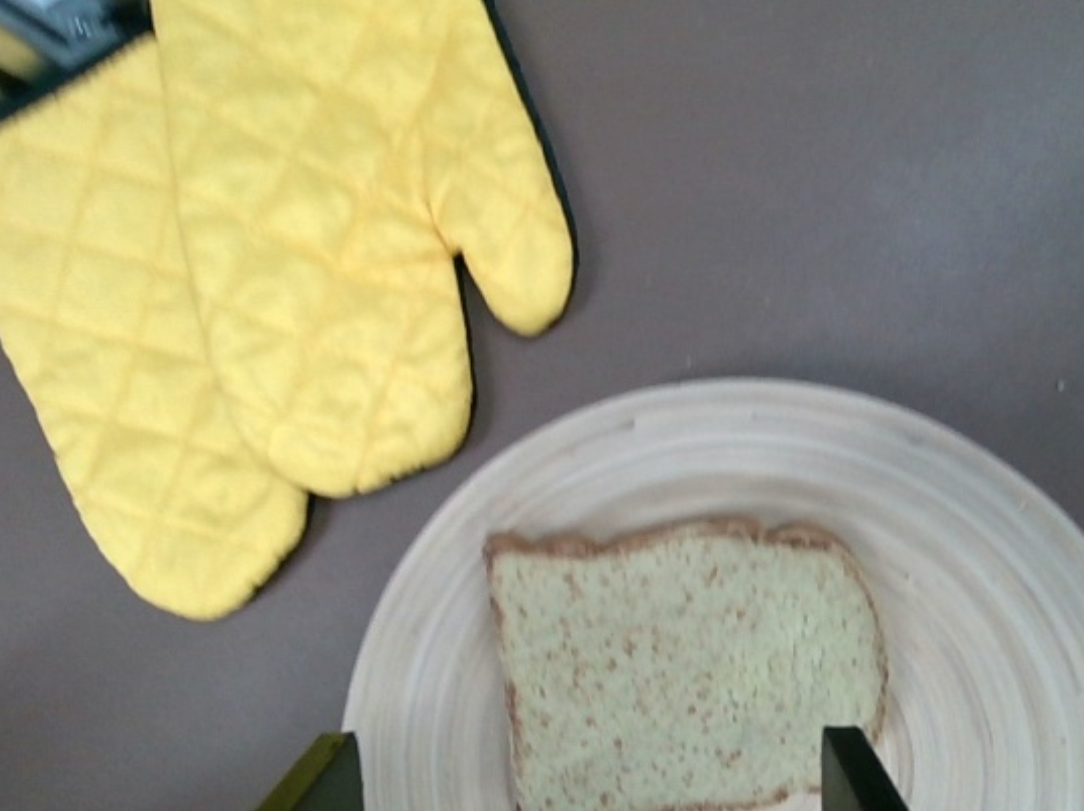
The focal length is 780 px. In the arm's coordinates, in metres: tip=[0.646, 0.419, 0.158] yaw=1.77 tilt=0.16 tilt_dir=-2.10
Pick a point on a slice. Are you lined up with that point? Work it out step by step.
Slice: at (683, 658)
Going straight down, the gripper lands at: (653, 619)
Offset right in the image ≈ 0.011 m
Offset up in the image ≈ -0.015 m
Image right, in the arm's axes = (cos(yaw), sin(yaw)) = (cos(1.77), sin(1.77)) = (-0.198, 0.980)
Image up, in the arm's axes = (-sin(yaw), cos(yaw)) = (-0.980, -0.198)
Move = offset right * image right + offset up * image up = 0.011 * (-0.198, 0.980) + (-0.015) * (-0.980, -0.198) = (0.013, 0.014) m
Goal = tip + move = (0.646, 0.419) + (0.013, 0.014) = (0.659, 0.433) m
Distance to move = sqrt(0.013^2 + 0.014^2) = 0.019 m
Lined up (within 0.02 m)? 0.019 < 0.02, so yes
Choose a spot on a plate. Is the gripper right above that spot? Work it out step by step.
Plate: at (1028, 729)
Going straight down, the gripper lands at: (653, 619)
Offset right in the image ≈ 0.138 m
Offset up in the image ≈ -0.043 m
Image right, in the arm's axes = (cos(yaw), sin(yaw)) = (cos(1.77), sin(1.77)) = (-0.198, 0.980)
Image up, in the arm's axes = (-sin(yaw), cos(yaw)) = (-0.980, -0.198)
Move = offset right * image right + offset up * image up = 0.138 * (-0.198, 0.980) + (-0.043) * (-0.980, -0.198) = (0.015, 0.144) m
Goal = tip + move = (0.646, 0.419) + (0.015, 0.144) = (0.661, 0.563) m
Distance to move = sqrt(0.015^2 + 0.144^2) = 0.145 m
Lined up (within 0.02 m)? 0.145 >= 0.02, so no
